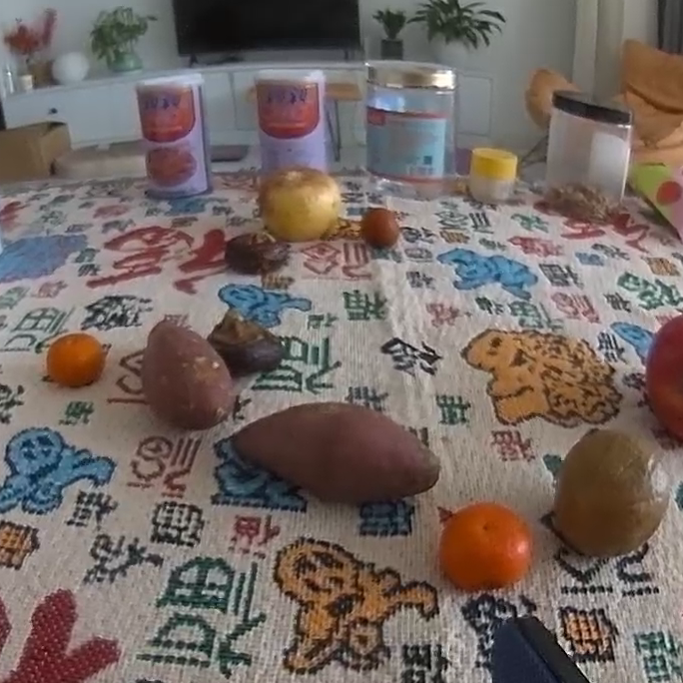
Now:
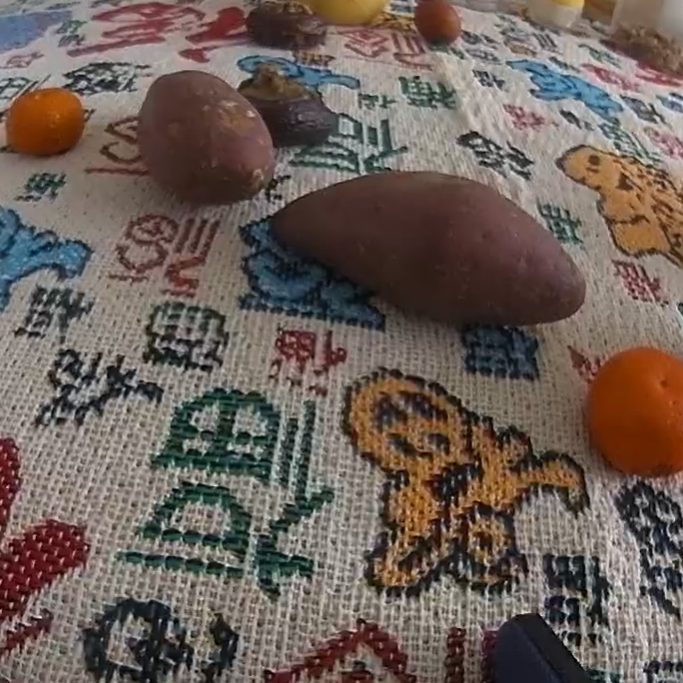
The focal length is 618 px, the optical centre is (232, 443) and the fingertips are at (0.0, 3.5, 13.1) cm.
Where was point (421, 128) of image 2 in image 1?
[354, 342]
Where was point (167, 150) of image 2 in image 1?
[160, 394]
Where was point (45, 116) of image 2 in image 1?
[75, 358]
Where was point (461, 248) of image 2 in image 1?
[344, 458]
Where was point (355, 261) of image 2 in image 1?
[285, 468]
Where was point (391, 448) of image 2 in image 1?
[304, 588]
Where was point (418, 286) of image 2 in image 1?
[322, 483]
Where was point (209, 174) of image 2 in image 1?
[188, 414]
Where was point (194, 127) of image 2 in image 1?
[176, 380]
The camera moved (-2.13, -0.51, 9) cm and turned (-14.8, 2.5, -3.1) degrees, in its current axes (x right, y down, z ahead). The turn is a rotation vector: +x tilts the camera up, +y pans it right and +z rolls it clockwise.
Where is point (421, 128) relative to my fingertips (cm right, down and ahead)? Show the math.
Match in image 1: (354, 342)
Lens distortion: too large to triangulate
Depth: about 23.2 cm
Right of the camera: about 8.1 cm
Down from the camera: about -13.5 cm
Offset = (right, down, depth) - fingertips = (8.1, -13.5, 23.2) - (0.0, 3.5, 13.1) = (8.1, -17.0, 10.1) cm
Between the fingers? no
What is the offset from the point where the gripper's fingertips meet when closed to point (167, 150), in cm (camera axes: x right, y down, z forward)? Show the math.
Match in image 1: (160, 394)
Lens distortion: too large to triangulate
Depth: about 17.2 cm
Right of the camera: about -2.0 cm
Down from the camera: about -8.9 cm
Offset = (right, down, depth) - fingertips = (-2.0, -8.9, 17.2) - (0.0, 3.5, 13.1) = (-2.0, -12.4, 4.1) cm
Between the fingers? no
